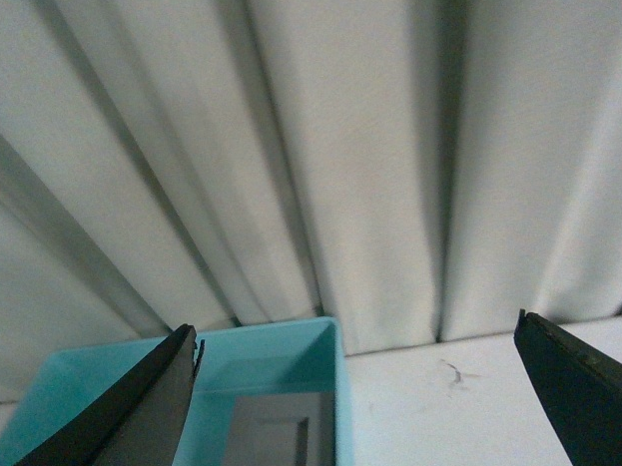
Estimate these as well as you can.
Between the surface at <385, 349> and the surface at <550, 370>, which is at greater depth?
The surface at <385, 349> is the farther one.

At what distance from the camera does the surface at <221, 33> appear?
Maybe 0.198 metres.

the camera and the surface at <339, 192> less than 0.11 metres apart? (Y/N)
N

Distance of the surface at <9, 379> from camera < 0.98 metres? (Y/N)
Y

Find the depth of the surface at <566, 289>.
Close to 0.371 metres.

